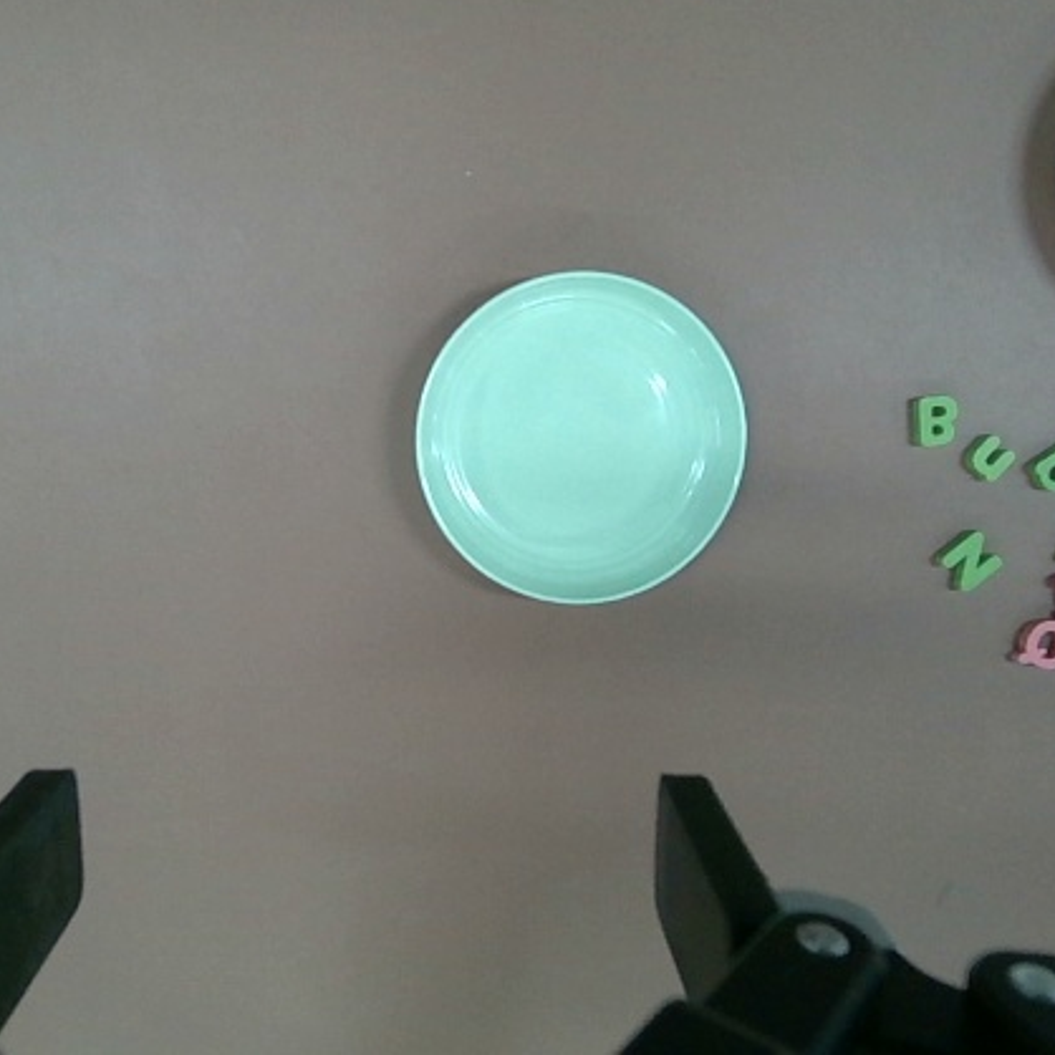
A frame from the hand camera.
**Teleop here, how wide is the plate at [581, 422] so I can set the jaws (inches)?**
7.8

